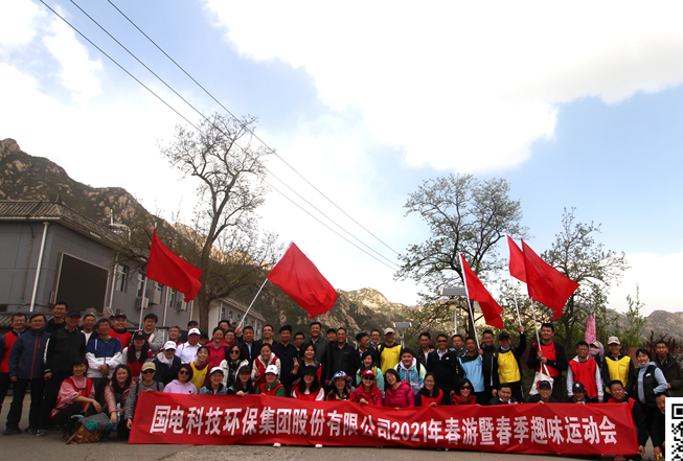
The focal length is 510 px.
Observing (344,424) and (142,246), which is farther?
(142,246)

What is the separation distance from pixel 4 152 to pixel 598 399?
8534 cm

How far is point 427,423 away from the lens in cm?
785

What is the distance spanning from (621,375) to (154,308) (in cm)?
3399

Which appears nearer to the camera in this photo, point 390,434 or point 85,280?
point 390,434

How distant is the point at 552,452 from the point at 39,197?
2907 inches

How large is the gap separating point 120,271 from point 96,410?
2607 cm

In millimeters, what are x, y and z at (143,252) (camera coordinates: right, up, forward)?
(-10291, -1142, 27236)

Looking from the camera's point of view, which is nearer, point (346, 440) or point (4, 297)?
point (346, 440)

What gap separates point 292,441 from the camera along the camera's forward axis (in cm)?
761

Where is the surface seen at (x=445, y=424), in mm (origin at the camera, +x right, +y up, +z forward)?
(1579, -2957, 7846)

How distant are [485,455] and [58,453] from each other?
567 cm

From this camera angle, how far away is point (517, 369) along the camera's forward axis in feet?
29.2

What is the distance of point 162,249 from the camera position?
10.8 m

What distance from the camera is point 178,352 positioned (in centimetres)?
883

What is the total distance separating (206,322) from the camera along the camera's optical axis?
2674 cm

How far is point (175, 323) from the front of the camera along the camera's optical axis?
39.7 m

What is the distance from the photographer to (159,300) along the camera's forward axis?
123ft

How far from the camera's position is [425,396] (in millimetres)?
8461

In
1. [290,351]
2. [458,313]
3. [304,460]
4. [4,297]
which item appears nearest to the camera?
[304,460]

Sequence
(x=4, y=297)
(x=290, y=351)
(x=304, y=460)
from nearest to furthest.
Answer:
(x=304, y=460)
(x=290, y=351)
(x=4, y=297)

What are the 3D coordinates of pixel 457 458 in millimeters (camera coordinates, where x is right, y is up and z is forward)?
(1608, -3149, 7133)

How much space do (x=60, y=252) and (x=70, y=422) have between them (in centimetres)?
2183
